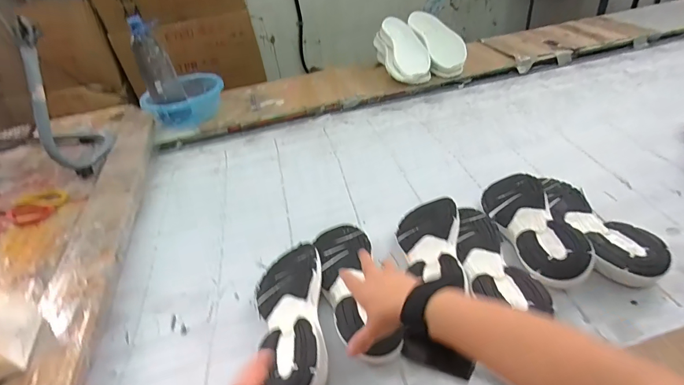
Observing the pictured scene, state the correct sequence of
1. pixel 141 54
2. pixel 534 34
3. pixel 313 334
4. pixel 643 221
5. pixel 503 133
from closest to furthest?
pixel 313 334 → pixel 643 221 → pixel 503 133 → pixel 141 54 → pixel 534 34

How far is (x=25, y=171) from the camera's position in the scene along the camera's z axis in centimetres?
99.2

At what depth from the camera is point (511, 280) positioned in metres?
0.524

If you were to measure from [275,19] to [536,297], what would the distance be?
2119mm

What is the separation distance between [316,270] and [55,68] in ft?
6.081

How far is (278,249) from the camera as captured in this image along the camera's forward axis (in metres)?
0.703

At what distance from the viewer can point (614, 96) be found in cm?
97.7

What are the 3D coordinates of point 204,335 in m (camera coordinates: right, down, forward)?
(-0.202, 0.212, 0.581)

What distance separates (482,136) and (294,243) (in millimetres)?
505

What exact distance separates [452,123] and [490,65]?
0.284m

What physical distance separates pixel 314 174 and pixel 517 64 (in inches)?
28.10

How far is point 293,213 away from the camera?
77.1 cm

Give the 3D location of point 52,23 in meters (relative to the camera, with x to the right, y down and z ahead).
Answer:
(-1.262, -0.737, 1.785)

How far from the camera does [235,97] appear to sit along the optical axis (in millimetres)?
1171

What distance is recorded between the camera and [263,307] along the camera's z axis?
57.0 centimetres

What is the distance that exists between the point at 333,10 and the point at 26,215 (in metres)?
1.859

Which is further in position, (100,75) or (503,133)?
(100,75)

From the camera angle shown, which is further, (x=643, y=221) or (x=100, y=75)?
(x=100, y=75)

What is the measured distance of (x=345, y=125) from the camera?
1.034 meters

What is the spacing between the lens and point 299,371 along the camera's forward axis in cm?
45.1

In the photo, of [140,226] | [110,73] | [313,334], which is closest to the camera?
[313,334]

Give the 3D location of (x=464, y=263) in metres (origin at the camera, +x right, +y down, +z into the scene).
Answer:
(0.184, 0.106, 0.573)

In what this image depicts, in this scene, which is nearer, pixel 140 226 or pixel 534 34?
pixel 140 226
